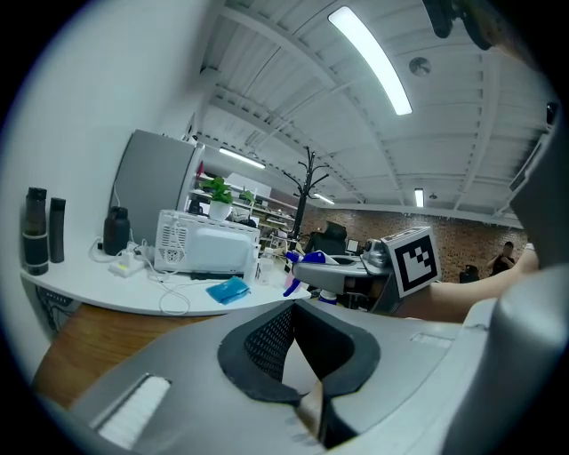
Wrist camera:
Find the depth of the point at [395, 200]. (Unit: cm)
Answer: 354 centimeters
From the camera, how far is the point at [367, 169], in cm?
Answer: 269 centimeters
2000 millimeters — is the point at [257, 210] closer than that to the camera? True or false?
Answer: false
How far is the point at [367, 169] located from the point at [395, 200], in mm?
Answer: 1857 millimeters
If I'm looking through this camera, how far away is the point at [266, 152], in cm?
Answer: 312 centimeters
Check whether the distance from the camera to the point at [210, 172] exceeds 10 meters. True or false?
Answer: false
